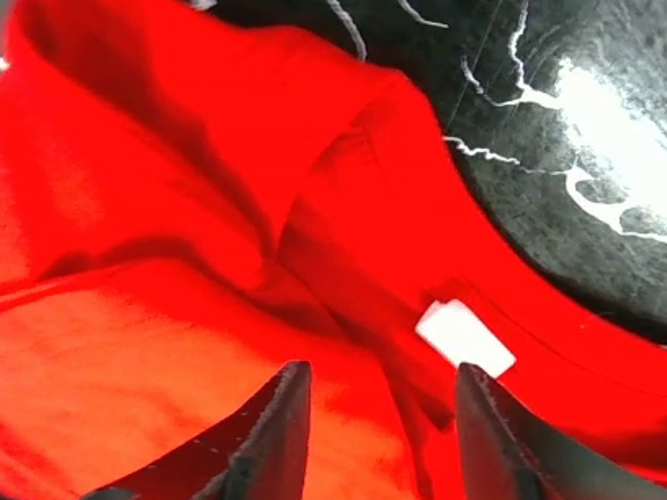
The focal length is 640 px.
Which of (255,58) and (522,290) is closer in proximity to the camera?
(255,58)

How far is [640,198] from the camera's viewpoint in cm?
16.7

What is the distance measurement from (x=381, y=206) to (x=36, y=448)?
0.156 m

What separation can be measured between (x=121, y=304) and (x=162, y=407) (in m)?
0.051

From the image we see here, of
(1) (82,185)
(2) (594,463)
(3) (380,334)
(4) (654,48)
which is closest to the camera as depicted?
(2) (594,463)

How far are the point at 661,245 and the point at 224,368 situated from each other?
0.425ft

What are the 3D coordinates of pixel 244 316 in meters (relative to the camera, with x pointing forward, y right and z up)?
(0.182, -0.025, -0.019)

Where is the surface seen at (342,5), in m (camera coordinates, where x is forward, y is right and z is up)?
(0.161, 0.003, 0.060)

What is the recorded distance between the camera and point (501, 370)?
0.183 m

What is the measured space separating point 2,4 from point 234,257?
0.089m

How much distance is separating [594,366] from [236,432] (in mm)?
124

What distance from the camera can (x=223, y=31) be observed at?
0.154 metres

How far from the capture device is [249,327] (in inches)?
7.18

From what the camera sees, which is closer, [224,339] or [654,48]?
[654,48]

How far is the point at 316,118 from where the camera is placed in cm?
16.3

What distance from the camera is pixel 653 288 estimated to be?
0.177 meters

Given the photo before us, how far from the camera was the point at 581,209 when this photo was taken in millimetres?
172

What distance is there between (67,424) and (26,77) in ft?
0.406

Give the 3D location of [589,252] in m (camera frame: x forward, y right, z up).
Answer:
(0.177, 0.073, -0.001)

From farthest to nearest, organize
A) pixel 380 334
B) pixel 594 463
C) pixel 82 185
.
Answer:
pixel 380 334
pixel 82 185
pixel 594 463

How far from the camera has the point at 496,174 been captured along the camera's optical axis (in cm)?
17.2

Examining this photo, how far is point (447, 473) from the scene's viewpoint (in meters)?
0.210
